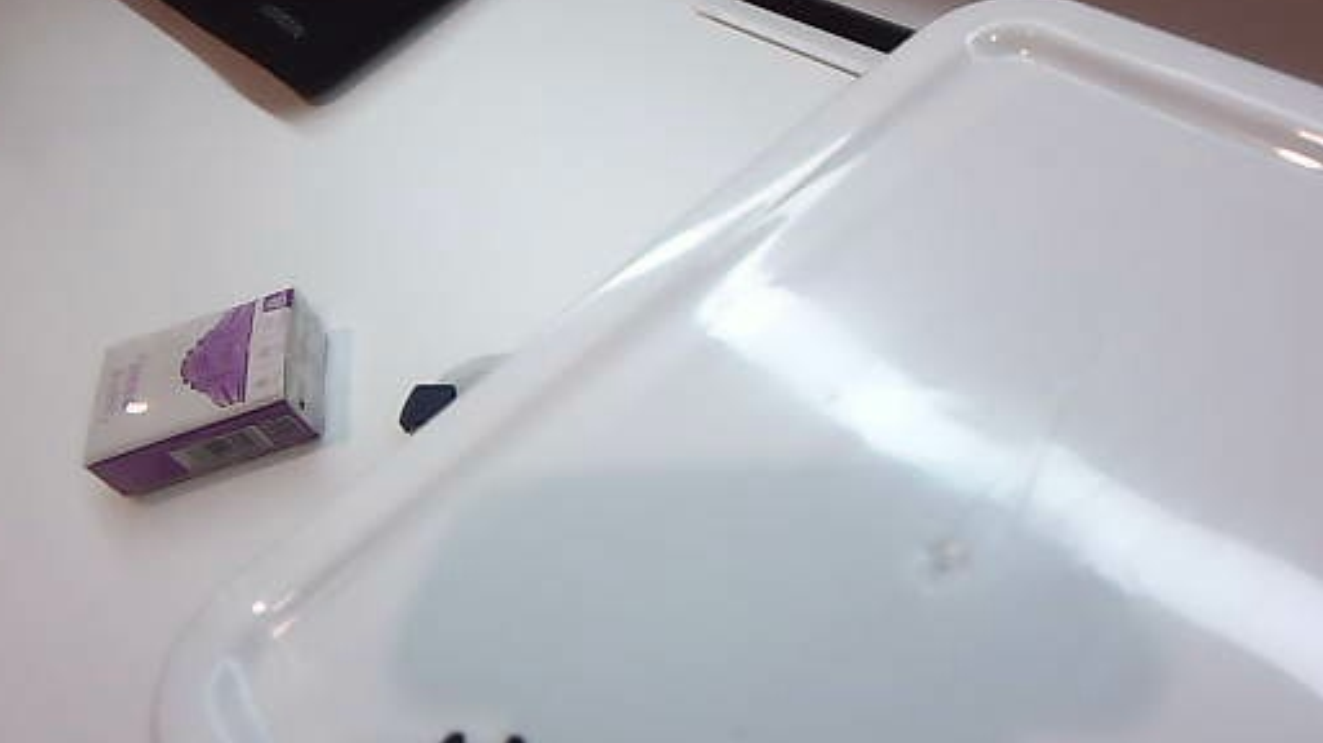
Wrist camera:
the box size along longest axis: 0.080 metres
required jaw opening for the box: 0.054 metres
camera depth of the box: 0.388 metres
